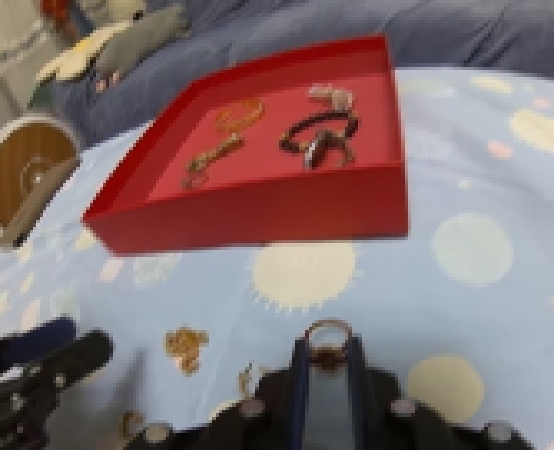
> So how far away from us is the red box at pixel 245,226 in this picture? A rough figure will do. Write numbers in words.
one hundred eighty-seven millimetres
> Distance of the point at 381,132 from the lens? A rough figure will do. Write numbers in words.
two hundred thirty-three millimetres
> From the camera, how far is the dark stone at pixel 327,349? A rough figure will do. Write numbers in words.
one hundred thirty-one millimetres
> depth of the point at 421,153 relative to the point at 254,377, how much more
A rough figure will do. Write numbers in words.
sixty-five millimetres
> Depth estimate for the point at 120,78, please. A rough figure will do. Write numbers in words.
one thousand four millimetres
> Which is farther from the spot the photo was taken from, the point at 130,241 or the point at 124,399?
the point at 130,241
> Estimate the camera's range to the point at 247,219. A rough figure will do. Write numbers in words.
one hundred eighty-two millimetres
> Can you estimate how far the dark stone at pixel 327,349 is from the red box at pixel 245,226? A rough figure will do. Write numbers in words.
eighty-eight millimetres
